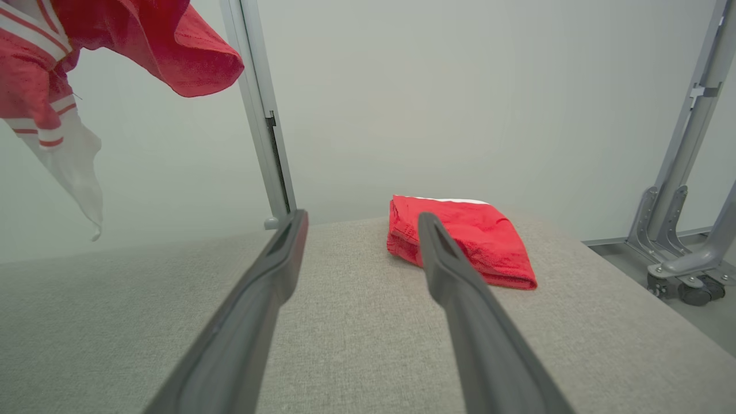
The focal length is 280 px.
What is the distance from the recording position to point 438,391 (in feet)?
0.62

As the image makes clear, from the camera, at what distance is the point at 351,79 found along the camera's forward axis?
594mm

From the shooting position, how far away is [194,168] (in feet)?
2.10

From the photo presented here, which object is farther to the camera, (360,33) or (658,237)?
(658,237)

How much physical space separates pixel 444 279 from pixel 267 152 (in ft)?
2.08

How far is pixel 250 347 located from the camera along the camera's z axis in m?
0.06

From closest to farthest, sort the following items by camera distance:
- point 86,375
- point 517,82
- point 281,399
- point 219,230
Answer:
point 281,399
point 86,375
point 517,82
point 219,230

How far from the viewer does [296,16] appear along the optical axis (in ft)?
1.77

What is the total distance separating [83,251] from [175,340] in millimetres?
740

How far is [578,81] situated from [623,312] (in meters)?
0.59

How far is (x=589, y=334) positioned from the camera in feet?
0.72

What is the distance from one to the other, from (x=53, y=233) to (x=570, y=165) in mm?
1337

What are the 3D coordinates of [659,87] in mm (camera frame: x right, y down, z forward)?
(703, -275, 640)

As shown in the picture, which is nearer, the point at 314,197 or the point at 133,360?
the point at 133,360

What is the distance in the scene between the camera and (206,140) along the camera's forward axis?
61.7 centimetres

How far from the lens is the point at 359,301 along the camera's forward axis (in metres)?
0.27

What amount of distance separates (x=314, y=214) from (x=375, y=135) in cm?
25.0

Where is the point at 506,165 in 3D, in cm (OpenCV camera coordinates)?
(35.0, -9.2, 70.1)

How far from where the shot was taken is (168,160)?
0.63 metres

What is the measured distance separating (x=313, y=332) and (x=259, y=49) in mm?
552

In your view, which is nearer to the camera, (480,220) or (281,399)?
(281,399)

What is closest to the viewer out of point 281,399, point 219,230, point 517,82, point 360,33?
point 281,399

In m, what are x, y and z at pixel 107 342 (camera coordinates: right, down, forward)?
(-0.231, 0.126, 0.241)
